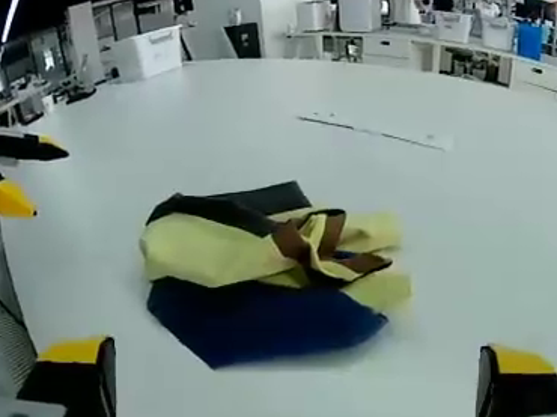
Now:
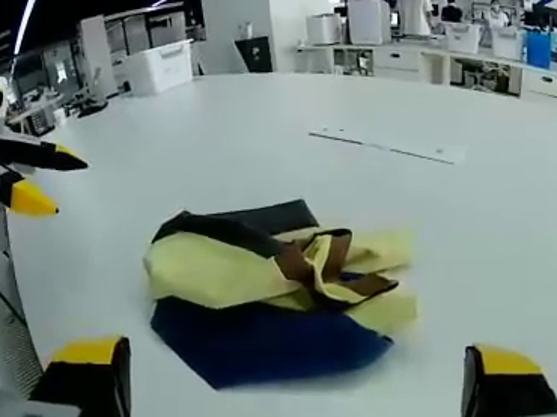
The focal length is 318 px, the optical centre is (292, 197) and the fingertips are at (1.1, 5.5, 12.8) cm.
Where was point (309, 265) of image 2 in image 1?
[305, 243]
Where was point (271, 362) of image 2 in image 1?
[268, 339]
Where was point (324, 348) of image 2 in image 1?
[319, 325]
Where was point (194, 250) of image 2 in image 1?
[189, 231]
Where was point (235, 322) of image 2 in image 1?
[231, 301]
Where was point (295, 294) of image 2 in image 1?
[291, 271]
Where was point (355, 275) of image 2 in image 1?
[349, 254]
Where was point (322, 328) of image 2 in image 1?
[318, 305]
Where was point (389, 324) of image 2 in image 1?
[383, 301]
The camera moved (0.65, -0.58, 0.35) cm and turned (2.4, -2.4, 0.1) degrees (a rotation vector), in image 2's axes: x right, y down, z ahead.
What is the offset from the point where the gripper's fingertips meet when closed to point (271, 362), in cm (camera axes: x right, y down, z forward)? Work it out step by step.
In image 1: (268, 339)
Lens distortion: significant, but it mostly cancels in the depth
With the camera's turn undone = (268, 339) rotated by (-2.4, 2.4, -0.1) degrees = (281, 355)
Parallax in x = 281 - 271 = 10 px
Pixels from centre = 281 - 292 = -11 px
Depth = (focal length × move right - pixels from centre × move ahead) / parallax = (318 × 0.65 - (-11) × 0.35) / 10 = (206.7 - (-3.85)) / 10 = 210.55 / 10 = 21.1 cm
Right of the camera ≈ -1.5 cm
Down from the camera ≈ 12.1 cm
Offset = (right, down, depth) - fingertips = (-1.5, 12.1, 21.1) - (1.1, 5.5, 12.8) = (-2.6, 6.6, 8.3) cm
Between the fingers? no
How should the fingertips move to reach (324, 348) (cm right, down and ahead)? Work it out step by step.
In image 1: (319, 325)
Lens distortion: too large to triangulate
Depth ≈ 20.2 cm
Right of the camera ≈ 2.2 cm
Down from the camera ≈ 10.5 cm
Offset = (right, down, depth) - fingertips = (2.2, 10.5, 20.2) - (1.1, 5.5, 12.8) = (1.1, 5.0, 7.4) cm
Between the fingers? no
